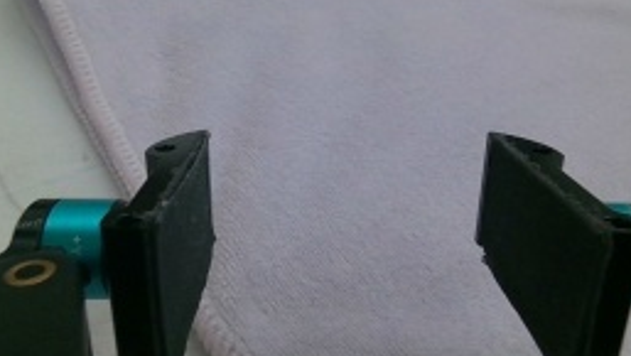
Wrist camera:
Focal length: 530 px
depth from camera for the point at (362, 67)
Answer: 8.2 inches
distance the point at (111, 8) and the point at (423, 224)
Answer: 5.5 inches
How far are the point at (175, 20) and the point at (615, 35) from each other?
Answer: 8.7 inches
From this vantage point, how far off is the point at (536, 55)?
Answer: 9.6 inches
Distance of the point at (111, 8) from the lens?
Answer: 7.7 inches
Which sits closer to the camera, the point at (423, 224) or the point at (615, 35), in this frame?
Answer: The point at (423, 224)
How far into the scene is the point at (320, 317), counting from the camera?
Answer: 5.4 inches
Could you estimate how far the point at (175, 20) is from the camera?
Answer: 7.9 inches
